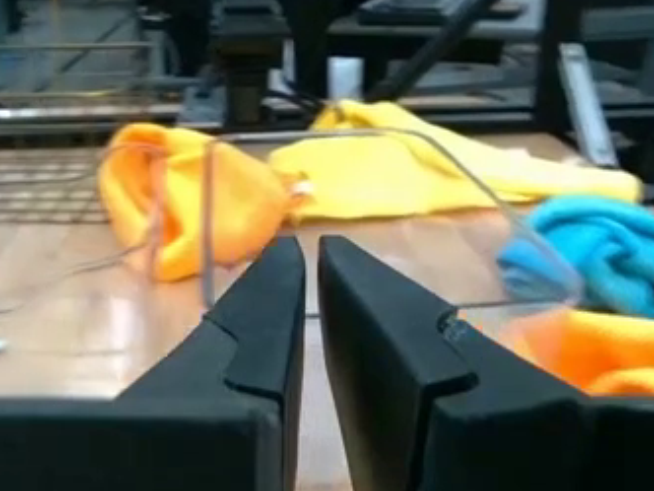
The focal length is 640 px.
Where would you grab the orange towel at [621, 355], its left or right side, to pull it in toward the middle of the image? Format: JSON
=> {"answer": "left"}
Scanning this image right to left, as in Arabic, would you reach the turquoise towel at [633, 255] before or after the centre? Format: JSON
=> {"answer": "before"}
